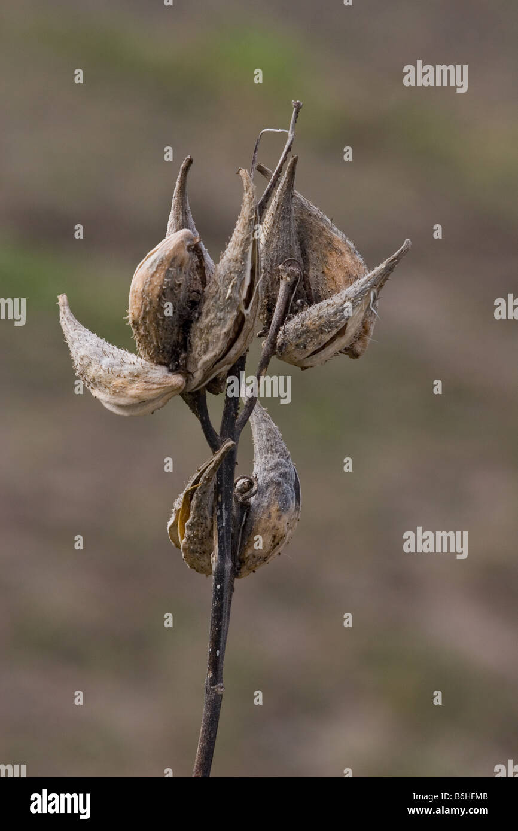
Query: What's the distance from my viewpoint to the split seed pod near (195, 295)?
Result: Its depth is about 57.6 cm.
Query: Distance of the surface at (167, 286) from the lens?
Result: The surface at (167, 286) sits about 56.9 cm away.
Query: How distant is the split seed pod near (195, 295) from the woody stem near (219, 584)?
Result: Close to 11.8 cm.
